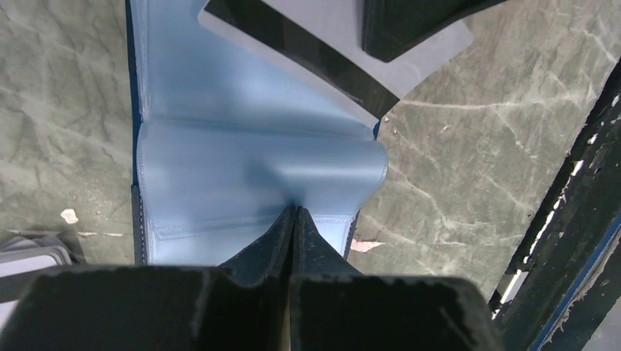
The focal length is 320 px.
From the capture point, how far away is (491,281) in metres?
0.218

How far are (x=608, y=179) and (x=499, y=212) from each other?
0.258 ft

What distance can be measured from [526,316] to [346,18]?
10.45 inches

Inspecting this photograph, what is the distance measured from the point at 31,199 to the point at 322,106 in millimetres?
125

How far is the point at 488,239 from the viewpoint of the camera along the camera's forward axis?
19.9 centimetres

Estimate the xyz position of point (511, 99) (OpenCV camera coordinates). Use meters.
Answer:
(0.103, -0.040, 0.160)

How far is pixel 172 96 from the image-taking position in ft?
0.381

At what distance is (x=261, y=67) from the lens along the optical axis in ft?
0.396

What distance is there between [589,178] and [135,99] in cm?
25.6

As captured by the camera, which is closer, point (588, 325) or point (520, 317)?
point (520, 317)

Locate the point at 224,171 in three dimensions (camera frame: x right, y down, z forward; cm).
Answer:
(-3.3, -0.2, 12.3)

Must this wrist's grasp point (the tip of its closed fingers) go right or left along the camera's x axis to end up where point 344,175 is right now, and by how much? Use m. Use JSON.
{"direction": "right", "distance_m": 0.021}

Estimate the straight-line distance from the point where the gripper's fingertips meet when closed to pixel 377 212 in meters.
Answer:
0.047

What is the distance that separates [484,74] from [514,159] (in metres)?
0.057

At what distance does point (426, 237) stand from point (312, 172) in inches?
3.73

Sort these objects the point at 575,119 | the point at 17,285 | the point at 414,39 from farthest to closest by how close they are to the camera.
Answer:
the point at 575,119, the point at 17,285, the point at 414,39

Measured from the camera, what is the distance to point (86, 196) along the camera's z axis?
131 millimetres

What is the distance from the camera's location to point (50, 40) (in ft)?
0.352

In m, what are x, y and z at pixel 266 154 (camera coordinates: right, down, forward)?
(-0.017, -0.009, 0.127)

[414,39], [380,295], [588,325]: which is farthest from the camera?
[588,325]

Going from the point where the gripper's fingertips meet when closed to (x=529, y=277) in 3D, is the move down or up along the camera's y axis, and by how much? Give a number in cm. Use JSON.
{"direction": "down", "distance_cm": 5.5}

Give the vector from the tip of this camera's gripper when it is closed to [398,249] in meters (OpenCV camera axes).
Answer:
(0.058, 0.025, 0.035)

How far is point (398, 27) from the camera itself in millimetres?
98

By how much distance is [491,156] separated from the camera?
172mm

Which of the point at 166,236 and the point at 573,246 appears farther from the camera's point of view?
the point at 573,246

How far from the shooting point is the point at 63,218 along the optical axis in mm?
133

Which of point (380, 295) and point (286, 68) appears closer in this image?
point (380, 295)
